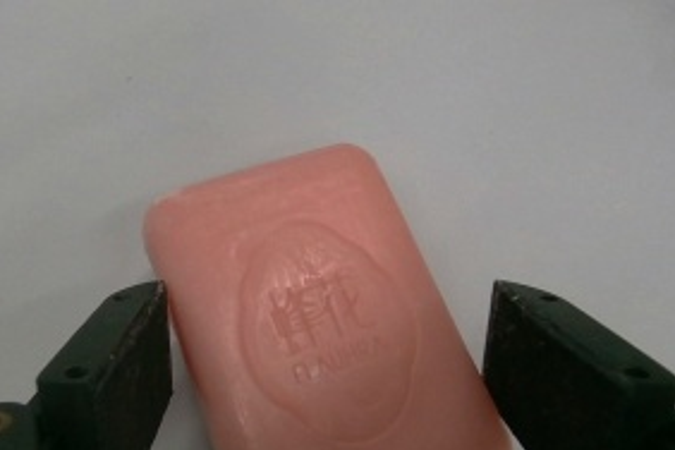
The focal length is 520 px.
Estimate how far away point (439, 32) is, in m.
0.16
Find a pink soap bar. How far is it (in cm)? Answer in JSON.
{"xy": [360, 436], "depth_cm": 9.2}
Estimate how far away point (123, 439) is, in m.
0.07
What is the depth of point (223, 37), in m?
0.15
